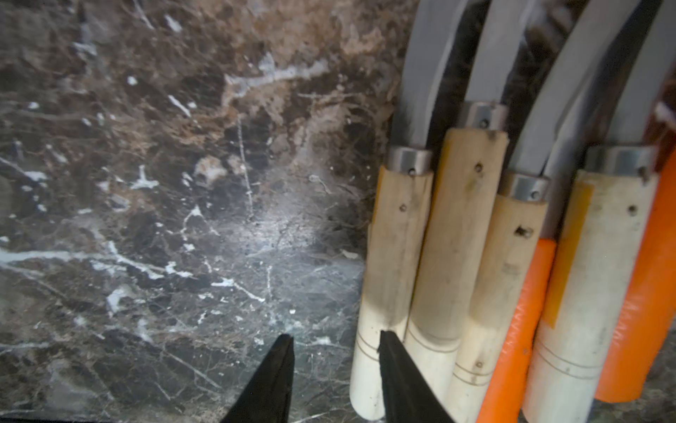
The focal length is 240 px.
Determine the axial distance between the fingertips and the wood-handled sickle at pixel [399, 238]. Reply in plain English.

Moving straight along its axis, the tool tip reaches the level of the wood-handled sickle at pixel [399, 238] after 1.5 cm.

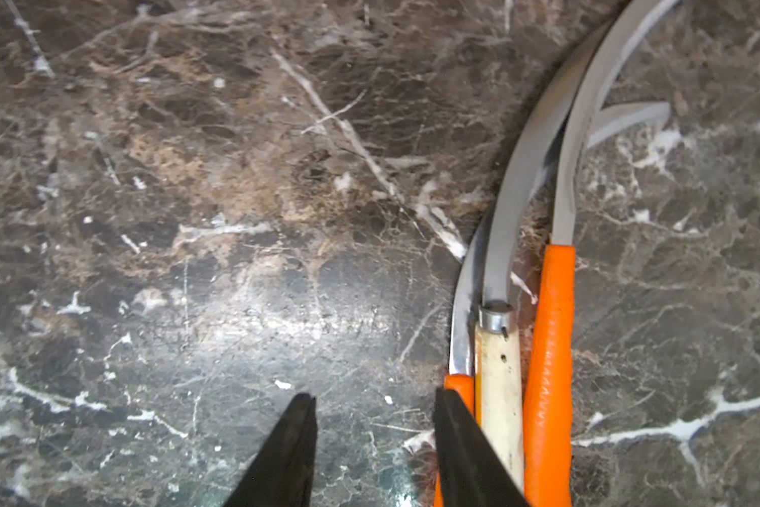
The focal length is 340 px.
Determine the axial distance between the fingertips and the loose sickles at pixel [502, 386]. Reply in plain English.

Moving straight along its axis, the tool tip reaches the level of the loose sickles at pixel [502, 386] after 5.1 cm.

